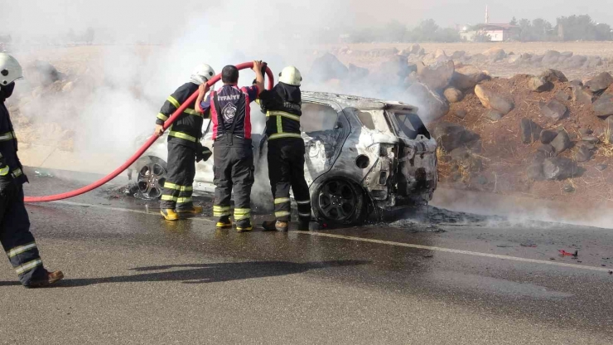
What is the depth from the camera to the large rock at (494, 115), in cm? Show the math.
Edges: (485, 115), (503, 115)
Actual size across the view: about 33.4 cm
Size in the image = 503 - 485 = 18 px
Focal length: about 740 px
Depth = focal length * actual size / size in the image = 740 * 33.4 / 18 = 1373.1 cm
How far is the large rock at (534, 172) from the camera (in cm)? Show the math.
Edges: (535, 161), (535, 180)
Actual size across the view: about 30.4 cm
Size in the image = 180 - 161 = 19 px
Depth = focal length * actual size / size in the image = 740 * 30.4 / 19 = 1184.0 cm
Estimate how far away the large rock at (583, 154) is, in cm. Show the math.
Edges: (573, 153), (593, 153)
Actual size across the view: about 33.9 cm
Size in the image = 593 - 573 = 20 px
Depth = focal length * actual size / size in the image = 740 * 33.9 / 20 = 1254.3 cm
